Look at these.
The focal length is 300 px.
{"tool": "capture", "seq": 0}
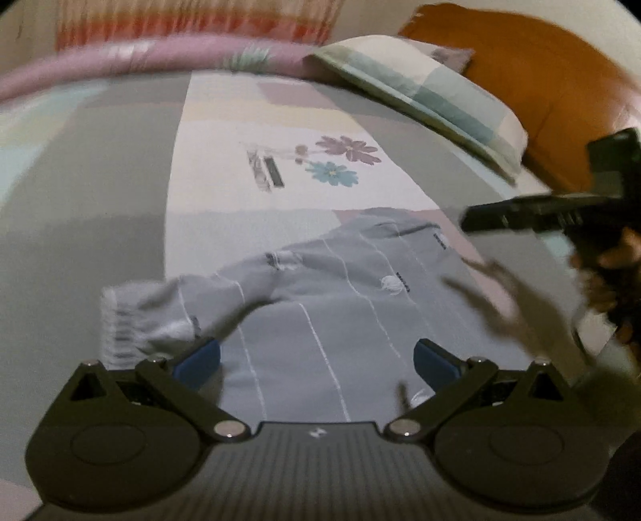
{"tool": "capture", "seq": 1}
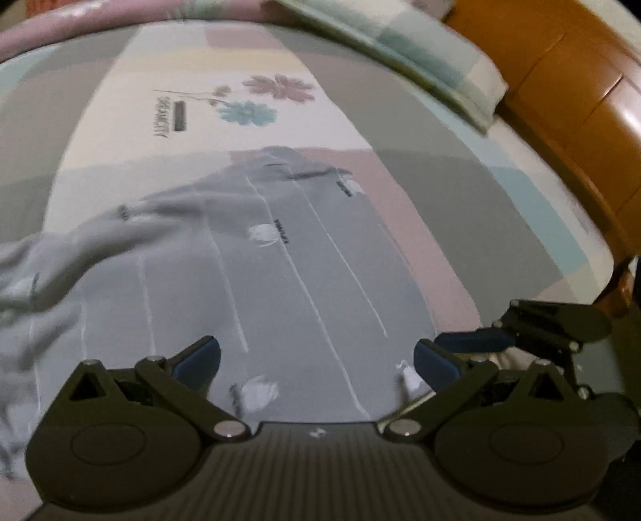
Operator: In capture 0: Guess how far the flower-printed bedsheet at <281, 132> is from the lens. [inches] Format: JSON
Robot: {"answer_in": 17.3}
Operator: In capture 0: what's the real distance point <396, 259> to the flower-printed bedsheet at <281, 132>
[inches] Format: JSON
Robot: {"answer_in": 12.0}
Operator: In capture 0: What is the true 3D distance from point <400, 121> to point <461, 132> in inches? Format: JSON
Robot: {"answer_in": 6.5}
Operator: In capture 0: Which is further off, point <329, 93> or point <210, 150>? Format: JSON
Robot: {"answer": "point <329, 93>"}
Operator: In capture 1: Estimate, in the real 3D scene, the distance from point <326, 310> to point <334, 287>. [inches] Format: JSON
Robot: {"answer_in": 0.7}
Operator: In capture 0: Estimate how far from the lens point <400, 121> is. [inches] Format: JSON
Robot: {"answer_in": 26.1}
